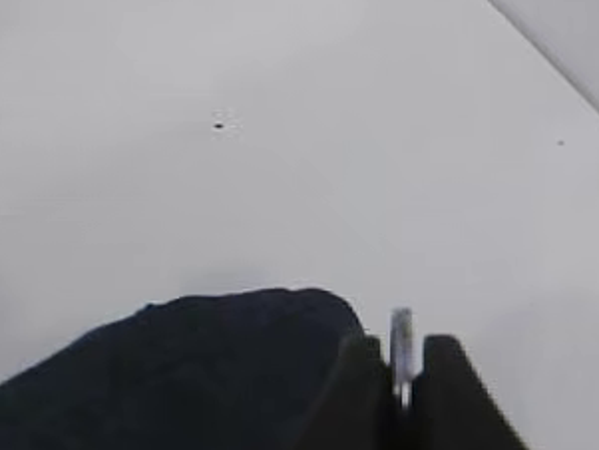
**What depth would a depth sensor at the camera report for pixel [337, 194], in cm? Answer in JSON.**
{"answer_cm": 40.8}

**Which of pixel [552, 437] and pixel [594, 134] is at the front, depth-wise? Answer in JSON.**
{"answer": "pixel [552, 437]"}

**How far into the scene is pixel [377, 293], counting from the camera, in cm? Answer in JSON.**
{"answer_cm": 38.0}

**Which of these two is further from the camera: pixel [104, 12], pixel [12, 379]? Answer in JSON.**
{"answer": "pixel [104, 12]"}

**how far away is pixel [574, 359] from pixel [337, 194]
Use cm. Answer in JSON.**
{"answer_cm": 11.7}

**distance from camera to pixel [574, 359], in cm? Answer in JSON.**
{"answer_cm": 36.8}

